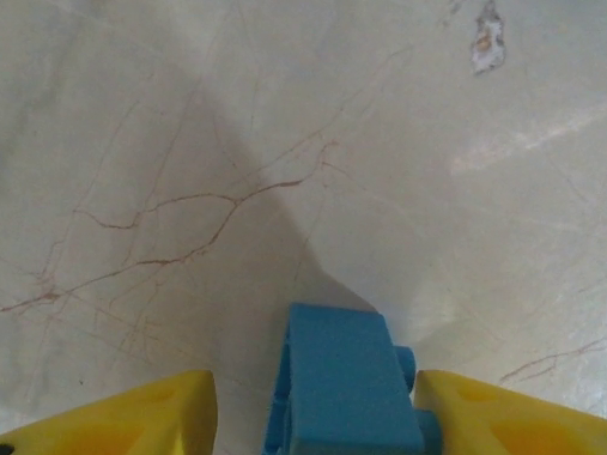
depth to the spot at (431, 243) ... 9 centimetres.
Euclidean distance the spot at (346, 231) to the spot at (535, 64) ... 4 centimetres.
the spot at (30, 429) z distance from camera ... 7 centimetres.
direct distance the spot at (431, 243)–the spot at (40, 229) ... 7 centimetres.
